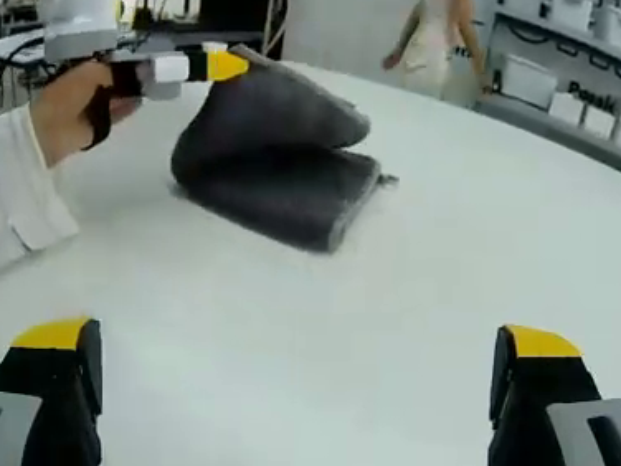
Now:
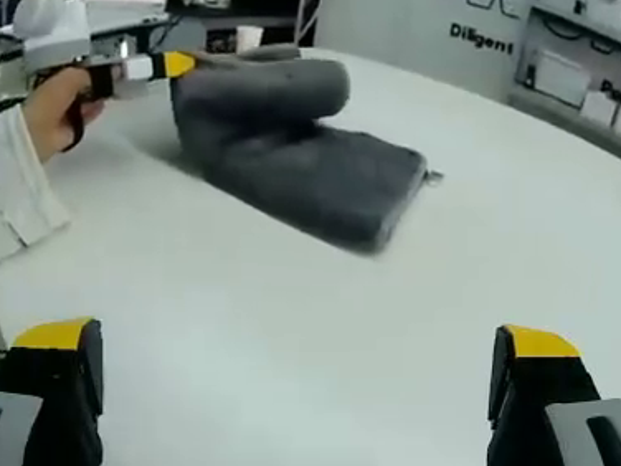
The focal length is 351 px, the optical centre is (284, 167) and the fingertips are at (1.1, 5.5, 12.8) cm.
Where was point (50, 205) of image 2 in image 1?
[56, 212]
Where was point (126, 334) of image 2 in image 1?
[122, 345]
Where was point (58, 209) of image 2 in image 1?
[65, 217]
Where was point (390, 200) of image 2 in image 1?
[344, 203]
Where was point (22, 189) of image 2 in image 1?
[27, 193]
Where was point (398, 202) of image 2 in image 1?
[352, 205]
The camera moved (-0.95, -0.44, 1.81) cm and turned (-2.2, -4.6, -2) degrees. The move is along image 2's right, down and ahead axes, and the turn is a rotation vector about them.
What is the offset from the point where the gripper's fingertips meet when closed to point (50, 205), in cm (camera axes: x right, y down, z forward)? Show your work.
Same point in image 1: (56, 212)
Lens distortion: too large to triangulate
Depth by eye: about 24.9 cm
Right of the camera: about -19.9 cm
Down from the camera: about 3.3 cm
From the fingertips = (right, down, depth) - fingertips = (-19.9, 3.3, 24.9) - (1.1, 5.5, 12.8) = (-21.0, -2.2, 12.1) cm
Between the fingers? no
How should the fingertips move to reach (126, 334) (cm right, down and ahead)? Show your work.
Same point in image 1: (122, 345)
Lens distortion: too large to triangulate
Depth by eye: about 18.5 cm
Right of the camera: about -9.9 cm
Down from the camera: about 10.5 cm
From the fingertips = (right, down, depth) - fingertips = (-9.9, 10.5, 18.5) - (1.1, 5.5, 12.8) = (-11.0, 5.0, 5.7) cm
Between the fingers? no
